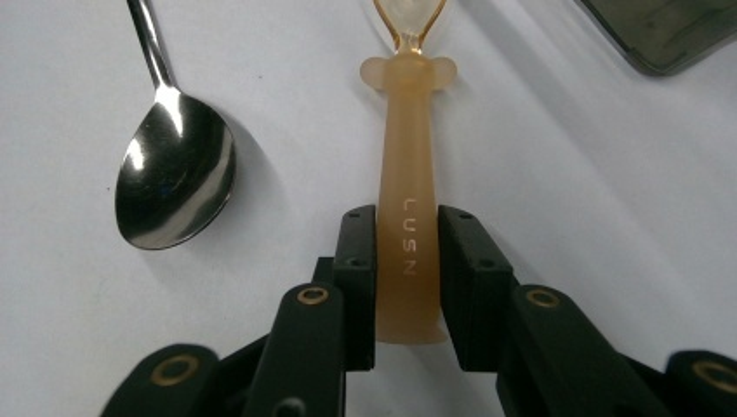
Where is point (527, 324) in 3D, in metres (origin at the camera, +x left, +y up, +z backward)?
(-0.026, -0.019, -0.063)

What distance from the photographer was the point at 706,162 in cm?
11.0

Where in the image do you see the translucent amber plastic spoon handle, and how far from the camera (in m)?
(405, 216), 0.086 m

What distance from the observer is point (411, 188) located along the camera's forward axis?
86 millimetres

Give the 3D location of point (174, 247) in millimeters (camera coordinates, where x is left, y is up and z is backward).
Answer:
(56, -11, -110)

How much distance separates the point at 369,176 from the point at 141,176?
64 mm

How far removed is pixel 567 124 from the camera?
112 millimetres

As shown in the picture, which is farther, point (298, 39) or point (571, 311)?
point (298, 39)

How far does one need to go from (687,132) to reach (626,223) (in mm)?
34

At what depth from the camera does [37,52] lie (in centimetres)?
11.7

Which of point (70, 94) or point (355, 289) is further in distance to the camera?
point (70, 94)

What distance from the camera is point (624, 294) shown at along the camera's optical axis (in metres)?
0.106

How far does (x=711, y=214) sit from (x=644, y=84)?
0.043 metres

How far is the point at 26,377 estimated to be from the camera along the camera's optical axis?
0.106m

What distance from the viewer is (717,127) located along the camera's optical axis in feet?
0.369

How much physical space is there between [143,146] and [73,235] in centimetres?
3.4

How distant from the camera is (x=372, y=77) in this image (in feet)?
0.348
